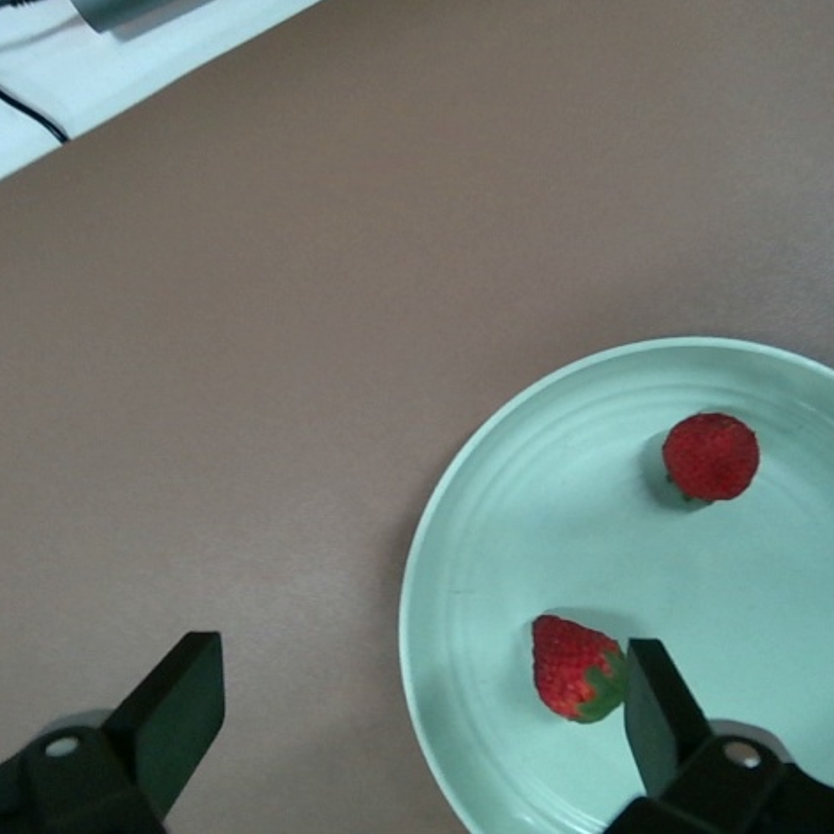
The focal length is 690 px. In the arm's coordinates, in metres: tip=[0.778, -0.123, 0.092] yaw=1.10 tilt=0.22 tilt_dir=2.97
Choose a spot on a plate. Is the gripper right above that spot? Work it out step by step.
Plate: pixel (829, 608)
Spot straight below the gripper: (455, 619)
Error right in the picture ≈ 0.133 m
Error up in the picture ≈ 0.003 m
Picture right, in the arm's axes = (cos(yaw), sin(yaw)) = (cos(1.10), sin(1.10)) = (0.454, 0.891)
Picture up, in the arm's axes = (-sin(yaw), cos(yaw)) = (-0.891, 0.454)
Move = error right × picture right + error up × picture up = 0.133 × (0.454, 0.891) + 0.003 × (-0.891, 0.454) = (0.058, 0.120) m
Goal = tip + move = (0.778, -0.123) + (0.058, 0.120) = (0.836, -0.003) m
Length of the move = √(0.058² + 0.120²) = 0.133 m
Lined up (within 0.02 m)? 0.133 ≥ 0.02, so no
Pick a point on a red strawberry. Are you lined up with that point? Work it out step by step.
Red strawberry: pixel (578, 661)
Spot straight below the gripper: (455, 619)
Error right in the picture ≈ 0.042 m
Error up in the picture ≈ -0.010 m
Picture right, in the arm's axes = (cos(yaw), sin(yaw)) = (cos(1.10), sin(1.10)) = (0.454, 0.891)
Picture up, in the arm's axes = (-sin(yaw), cos(yaw)) = (-0.891, 0.454)
Move = error right × picture right + error up × picture up = 0.042 × (0.454, 0.891) + (-0.010) × (-0.891, 0.454) = (0.028, 0.033) m
Goal = tip + move = (0.778, -0.123) + (0.028, 0.033) = (0.806, -0.090) m
Length of the move = √(0.028² + 0.033²) = 0.043 m
Lined up (within 0.02 m)? 0.043 ≥ 0.02, so no
